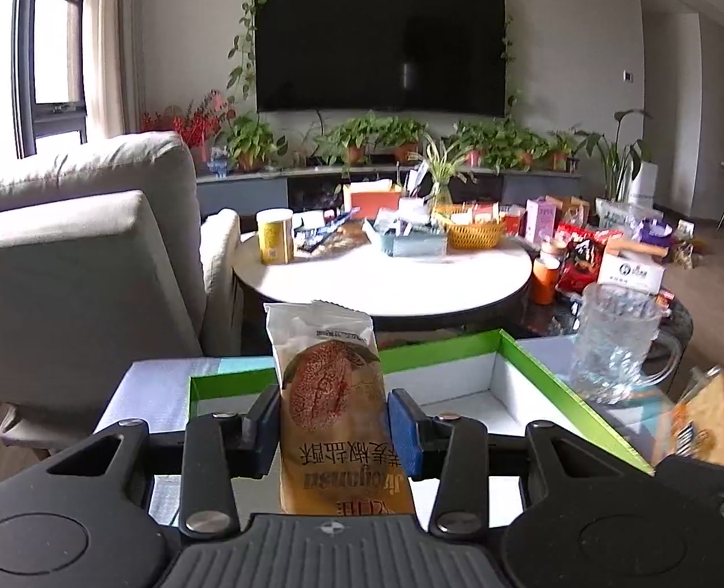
[INFO] depth reading for the point at <166, 316>: 57.8cm
[INFO] the point at <319, 368> depth (from camera): 14.4cm
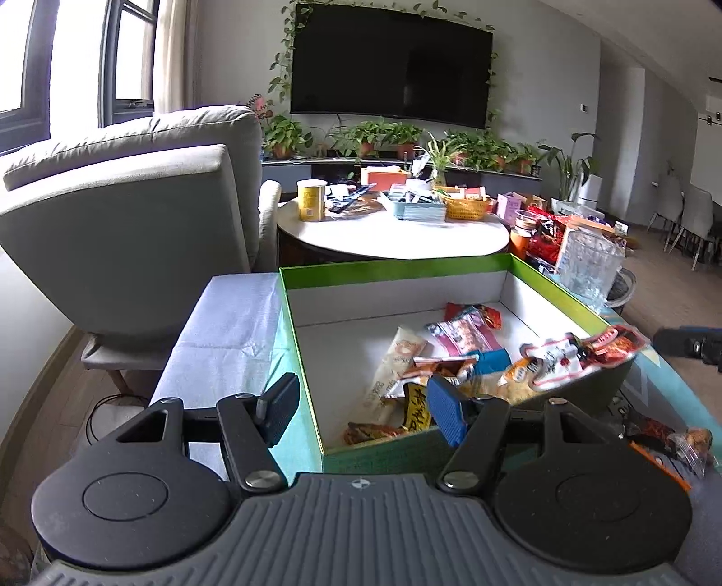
[INFO] depth reading for the point at <312, 135>: 229.0cm
[INFO] the point at <423, 69> depth (from camera): 212.4cm
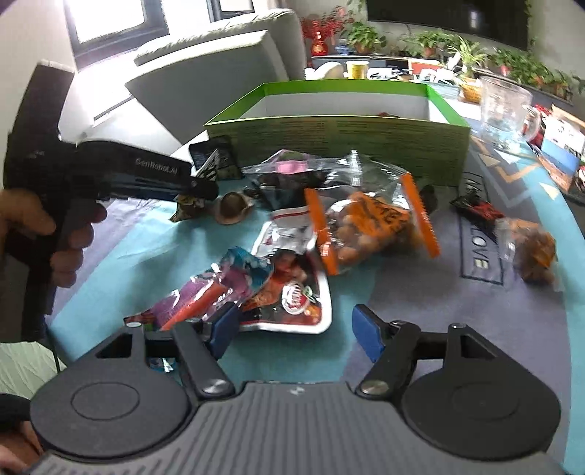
[INFO] depth reading for the point at <435, 386>: 5.2cm
[INFO] the point at <324, 151> depth (from camera): 25.8cm
